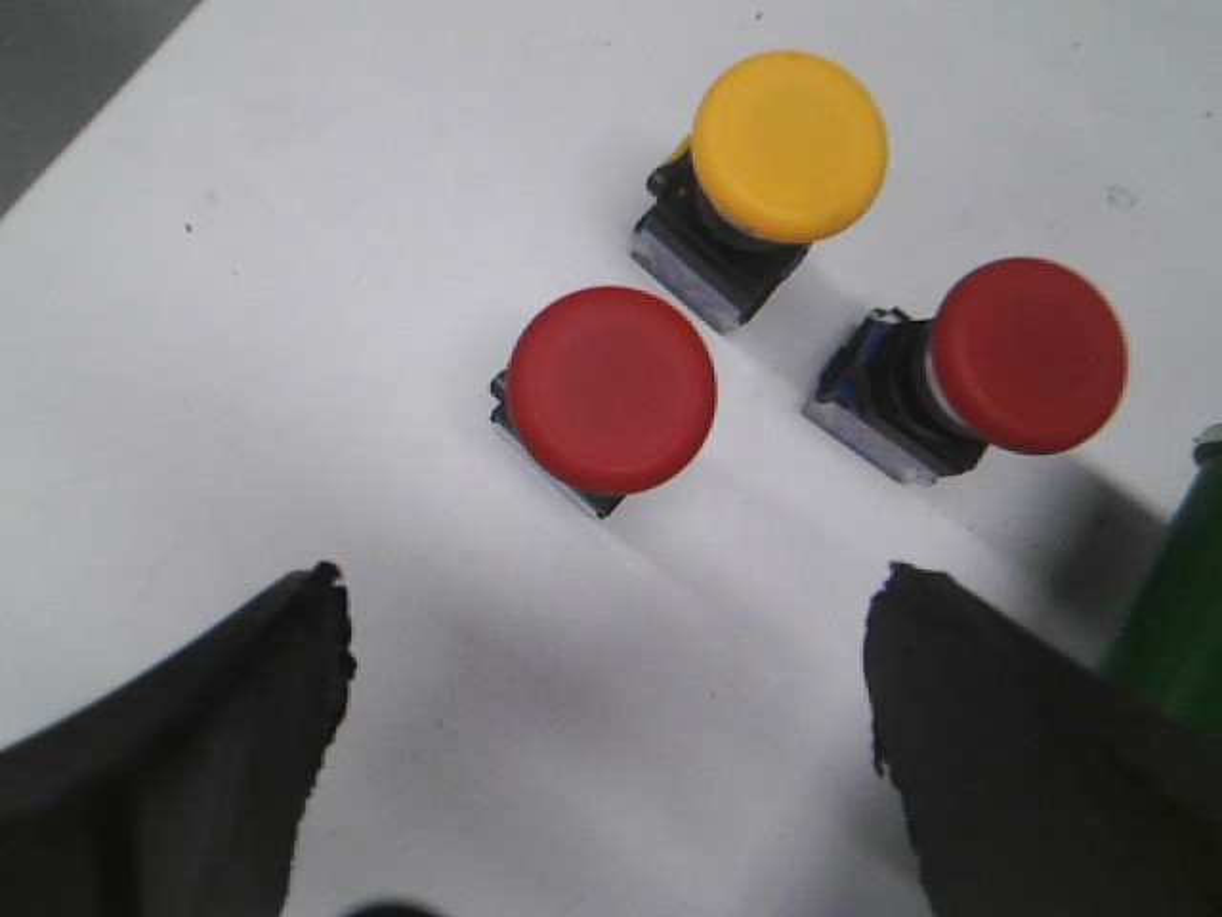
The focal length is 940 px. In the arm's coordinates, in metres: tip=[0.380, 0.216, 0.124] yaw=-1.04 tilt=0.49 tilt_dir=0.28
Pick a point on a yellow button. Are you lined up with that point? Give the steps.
Yellow button: pixel (791, 134)
Spot straight below the gripper: (532, 604)
Offset right in the picture ≈ 0.040 m
Offset up in the picture ≈ 0.095 m
Picture right, in the arm's axes = (cos(yaw), sin(yaw)) = (cos(-1.04), sin(-1.04)) = (0.506, -0.862)
Picture up, in the arm's axes = (-sin(yaw), cos(yaw)) = (0.862, 0.506)
Move = offset right · picture right + offset up · picture up = 0.040 · (0.506, -0.862) + 0.095 · (0.862, 0.506) = (0.102, 0.014) m
New position = tip + move = (0.380, 0.216) + (0.102, 0.014) = (0.482, 0.230) m
Length of the move = √(0.102² + 0.014²) = 0.103 m
Lined up (within 0.02 m)? 0.103 ≥ 0.02, so no
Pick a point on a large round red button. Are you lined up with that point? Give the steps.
Large round red button: pixel (608, 381)
Spot straight below the gripper: (532, 604)
Offset right in the picture ≈ 0.005 m
Offset up in the picture ≈ 0.046 m
Picture right, in the arm's axes = (cos(yaw), sin(yaw)) = (cos(-1.04), sin(-1.04)) = (0.506, -0.862)
Picture up, in the arm's axes = (-sin(yaw), cos(yaw)) = (0.862, 0.506)
Move = offset right · picture right + offset up · picture up = 0.005 · (0.506, -0.862) + 0.046 · (0.862, 0.506) = (0.042, 0.019) m
New position = tip + move = (0.380, 0.216) + (0.042, 0.019) = (0.422, 0.235) m
Length of the move = √(0.042² + 0.019²) = 0.046 m
Lined up (within 0.02 m)? 0.046 ≥ 0.02, so no
